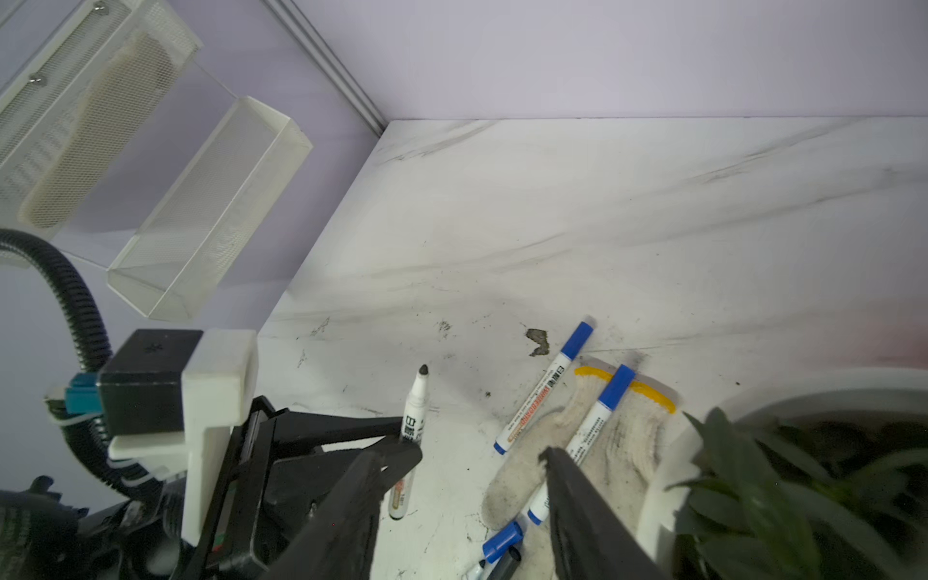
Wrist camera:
Operator: Is the loose blue cap at <501, 543> rightward of where the gripper currently is?
Robot: yes
